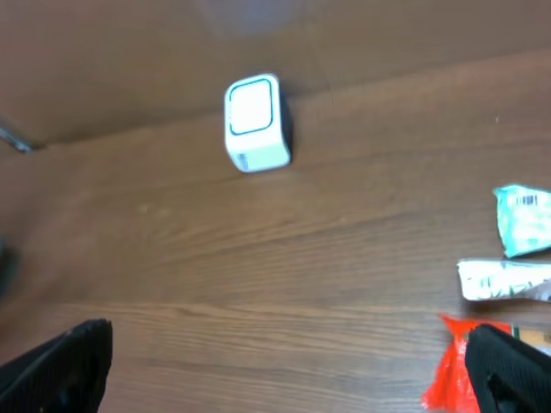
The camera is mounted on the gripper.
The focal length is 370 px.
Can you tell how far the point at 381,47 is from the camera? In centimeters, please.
56.3 centimeters
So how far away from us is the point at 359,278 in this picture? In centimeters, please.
43.8 centimeters
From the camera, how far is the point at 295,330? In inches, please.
17.1 inches
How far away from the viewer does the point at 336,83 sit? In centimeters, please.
63.5 centimeters
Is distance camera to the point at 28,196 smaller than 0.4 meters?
no
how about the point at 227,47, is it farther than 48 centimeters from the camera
yes
